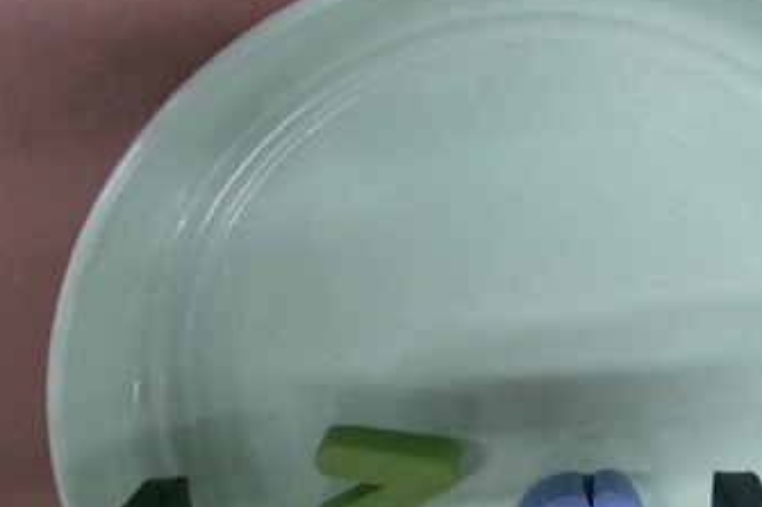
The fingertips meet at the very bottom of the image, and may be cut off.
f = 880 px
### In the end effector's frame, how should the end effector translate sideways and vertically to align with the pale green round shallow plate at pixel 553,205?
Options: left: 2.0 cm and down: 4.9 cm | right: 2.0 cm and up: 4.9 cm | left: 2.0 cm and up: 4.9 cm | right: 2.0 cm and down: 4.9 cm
right: 2.0 cm and up: 4.9 cm

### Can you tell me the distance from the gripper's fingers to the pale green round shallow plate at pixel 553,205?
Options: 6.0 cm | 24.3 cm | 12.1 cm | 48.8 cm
6.0 cm

